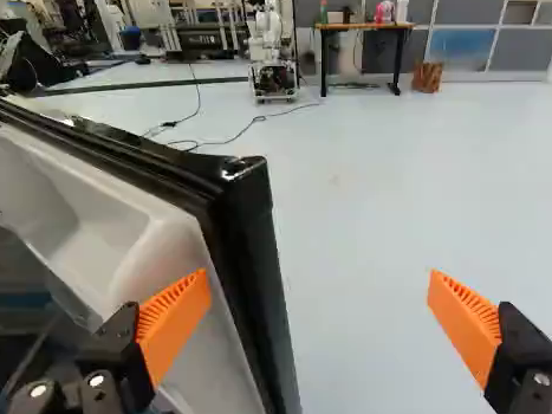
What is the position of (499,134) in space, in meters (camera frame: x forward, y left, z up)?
(2.127, -1.878, 0.622)

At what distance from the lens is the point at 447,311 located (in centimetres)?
14.4

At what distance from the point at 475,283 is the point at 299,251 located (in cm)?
72.8

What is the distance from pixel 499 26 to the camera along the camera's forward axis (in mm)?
3128

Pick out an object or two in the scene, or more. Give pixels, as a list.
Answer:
- white inner liner [90,219]

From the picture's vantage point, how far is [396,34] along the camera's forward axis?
10.896ft

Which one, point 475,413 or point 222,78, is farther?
point 222,78

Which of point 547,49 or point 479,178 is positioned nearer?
point 479,178

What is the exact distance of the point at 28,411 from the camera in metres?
0.10

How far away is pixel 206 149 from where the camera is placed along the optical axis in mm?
2345

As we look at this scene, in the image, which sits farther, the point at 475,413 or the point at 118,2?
the point at 118,2

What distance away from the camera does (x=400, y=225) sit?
133.7cm

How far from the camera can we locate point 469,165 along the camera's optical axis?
177.1cm

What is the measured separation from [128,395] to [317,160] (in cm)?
195.3

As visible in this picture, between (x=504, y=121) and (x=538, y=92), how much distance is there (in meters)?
1.35

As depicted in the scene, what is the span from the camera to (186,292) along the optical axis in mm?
162

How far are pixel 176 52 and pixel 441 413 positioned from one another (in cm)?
688.8

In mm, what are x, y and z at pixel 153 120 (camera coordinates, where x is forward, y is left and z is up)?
(3065, 1204, 871)
